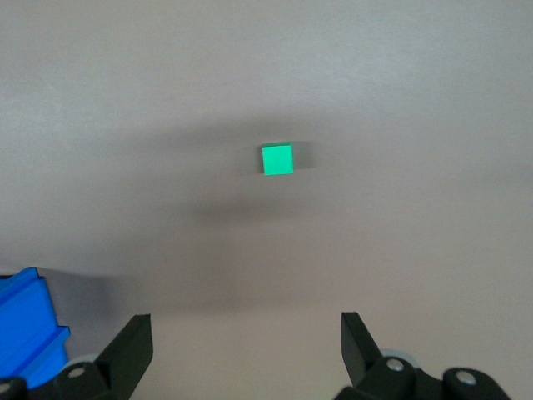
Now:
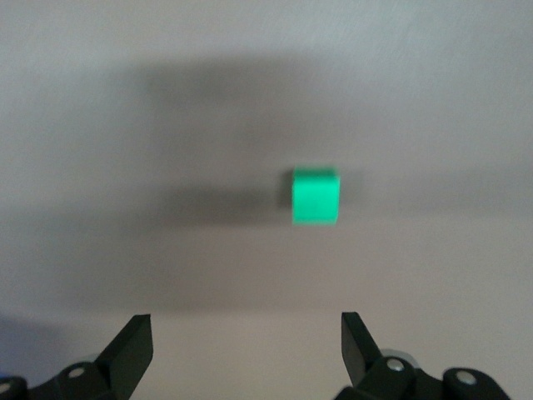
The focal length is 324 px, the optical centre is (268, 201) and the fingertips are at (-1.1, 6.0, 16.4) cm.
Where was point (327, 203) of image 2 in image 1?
[285, 158]
